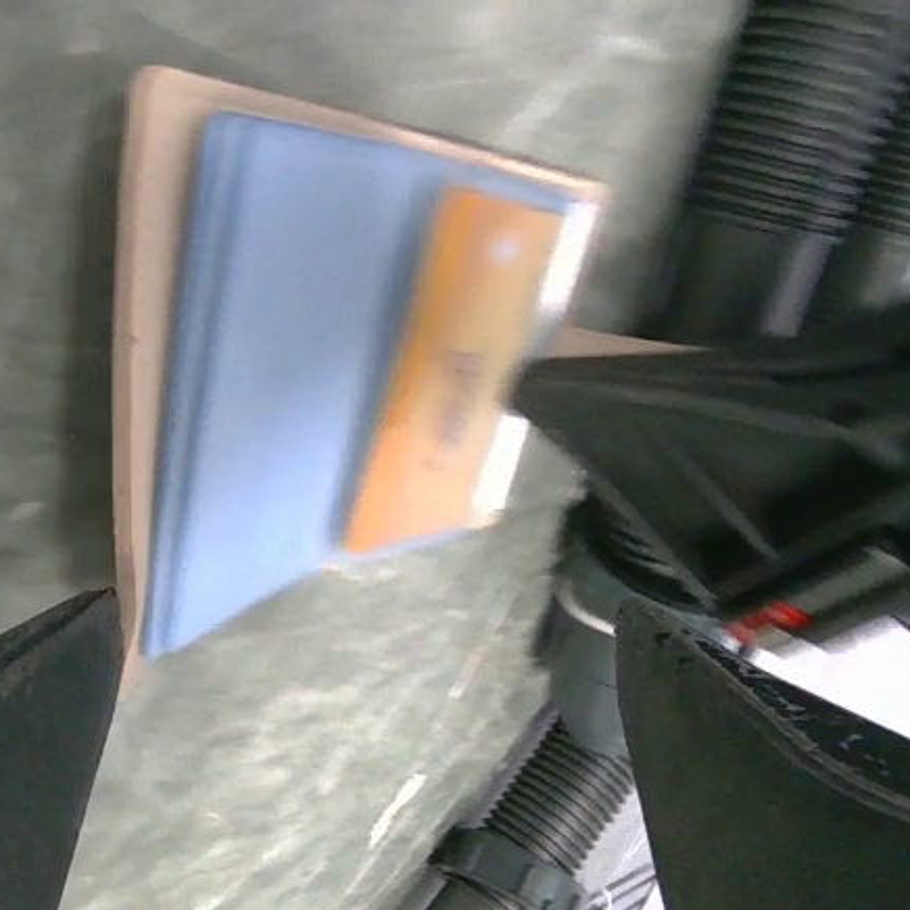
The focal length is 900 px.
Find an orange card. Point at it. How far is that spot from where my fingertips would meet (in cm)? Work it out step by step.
Where the fingertips would meet: at (365, 612), depth ≈ 14.9 cm
Orange card: at (474, 318), depth ≈ 21.9 cm
Forward = object depth − fingertip depth = 21.9 − 14.9 = 7.0 cm
Right of the fingertips ≈ 2.4 cm
Down from the fingertips ≈ -6.3 cm
Straight-line distance = √(forward² + right² + down²) = √(7.0² + 2.4² + (-6.3)²) = 9.7 cm
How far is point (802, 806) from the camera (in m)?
0.08
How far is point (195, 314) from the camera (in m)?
0.15
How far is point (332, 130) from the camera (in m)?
0.17
